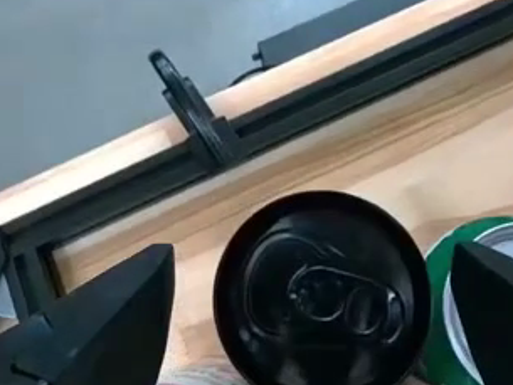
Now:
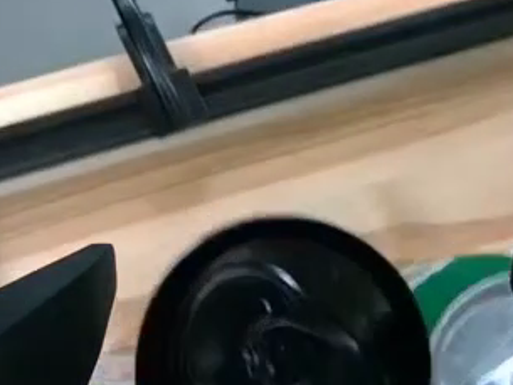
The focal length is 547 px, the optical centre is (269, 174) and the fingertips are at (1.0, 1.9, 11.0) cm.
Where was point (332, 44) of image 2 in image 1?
[344, 76]
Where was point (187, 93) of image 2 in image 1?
[227, 136]
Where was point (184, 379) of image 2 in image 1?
[249, 320]
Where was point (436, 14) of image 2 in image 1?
[429, 35]
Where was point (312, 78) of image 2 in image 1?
[331, 107]
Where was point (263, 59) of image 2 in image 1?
[287, 98]
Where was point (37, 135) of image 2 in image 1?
[109, 191]
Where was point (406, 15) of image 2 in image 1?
[402, 41]
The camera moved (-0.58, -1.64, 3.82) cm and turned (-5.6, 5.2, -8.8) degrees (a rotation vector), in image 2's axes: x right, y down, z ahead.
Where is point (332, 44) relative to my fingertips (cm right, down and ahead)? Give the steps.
In image 1: (344, 76)
Lens distortion: small
Without the rotation = (344, 76) rotated by (5.6, -5.2, 8.8) degrees = (313, 30)
Parallax in x = 313 - 332 = -19 px
Pixels from centre = 313 - 269 = 44 px
Depth = (focal length * move right - pixels from centre * move ahead) / parallax = (547 * (-0.58) - 44 * 3.82) / (-19) = (-317.26 - 168.08) / (-19) = -485.34 / (-19) = 25.5 cm
Right of the camera = (x - centre x) * depth / focal length = (332 - 269) * 25.5 / 547 = 2.9 cm
Down from the camera = (y - centre y) * depth / focal length = (44 - 174) * 25.5 / 547 = -6.1 cm
Offset = (right, down, depth) - fingertips = (2.9, -6.1, 25.5) - (1.0, 1.9, 11.0) = (1.9, -8.0, 14.5) cm
Would the fingertips close on that exact spot? no
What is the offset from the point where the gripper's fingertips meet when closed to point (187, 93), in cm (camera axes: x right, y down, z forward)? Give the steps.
In image 1: (227, 136)
Lens distortion: small
Without the rotation = (227, 136) rotated by (5.6, -5.2, 8.8) degrees = (187, 71)
Parallax in y = 71 - 93 = -22 px
Pixels from centre = 71 - 174 = -103 px
Depth = (focal length * move down - pixels from centre * move ahead) / parallax = (547 * (-1.64) - (-103) * 3.82) / (-22) = (-897.08 - (-393.46)) / (-22) = -503.62 / (-22) = 22.9 cm
Right of the camera = (x - centre x) * depth / focal length = (187 - 269) * 22.9 / 547 = -3.4 cm
Down from the camera = (y - centre y) * depth / focal length = (93 - 174) * 22.9 / 547 = -3.4 cm
Offset = (right, down, depth) - fingertips = (-3.4, -3.4, 22.9) - (1.0, 1.9, 11.0) = (-4.4, -5.3, 11.9) cm
Would the fingertips close on that exact spot? no
